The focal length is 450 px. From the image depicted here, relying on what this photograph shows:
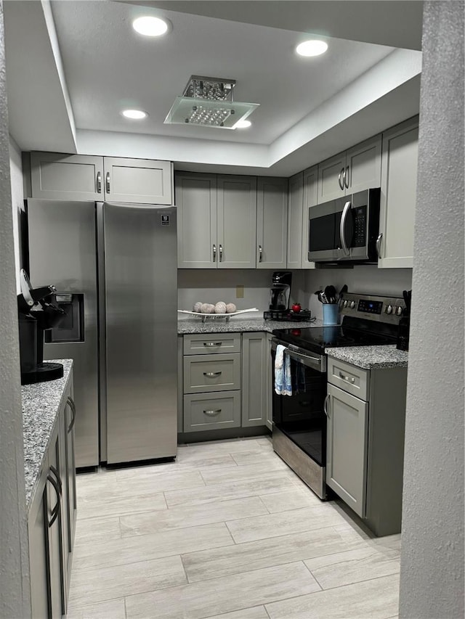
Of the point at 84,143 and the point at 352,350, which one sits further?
the point at 84,143

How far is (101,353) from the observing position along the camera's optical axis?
10.2 feet

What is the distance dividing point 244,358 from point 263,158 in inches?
64.1

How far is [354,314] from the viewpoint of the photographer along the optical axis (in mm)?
3363

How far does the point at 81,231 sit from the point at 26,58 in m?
1.37

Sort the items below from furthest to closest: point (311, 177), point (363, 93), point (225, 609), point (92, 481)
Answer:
point (311, 177) → point (92, 481) → point (363, 93) → point (225, 609)

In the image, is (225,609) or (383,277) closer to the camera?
(225,609)

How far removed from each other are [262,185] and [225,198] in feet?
1.20

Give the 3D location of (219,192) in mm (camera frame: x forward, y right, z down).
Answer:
(3855, -110, -1012)

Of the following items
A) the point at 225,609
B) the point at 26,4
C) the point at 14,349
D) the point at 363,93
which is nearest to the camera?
the point at 14,349

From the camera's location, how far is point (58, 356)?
3002 millimetres

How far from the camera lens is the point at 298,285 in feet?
14.5

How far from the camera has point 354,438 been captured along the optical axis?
237 cm

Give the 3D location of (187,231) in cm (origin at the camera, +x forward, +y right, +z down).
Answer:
(379, -39, -66)

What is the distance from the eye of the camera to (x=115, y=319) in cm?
309

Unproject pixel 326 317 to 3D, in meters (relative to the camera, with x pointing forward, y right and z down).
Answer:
(3.61, 0.76, 0.06)

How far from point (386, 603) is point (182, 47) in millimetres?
2571

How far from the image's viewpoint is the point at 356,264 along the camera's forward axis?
3.13 metres

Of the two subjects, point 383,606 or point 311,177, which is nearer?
point 383,606

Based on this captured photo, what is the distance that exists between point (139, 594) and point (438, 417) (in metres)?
1.70

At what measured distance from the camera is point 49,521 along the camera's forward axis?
1360 mm

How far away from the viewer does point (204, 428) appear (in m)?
3.58

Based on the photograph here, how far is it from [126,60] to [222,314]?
7.06 feet
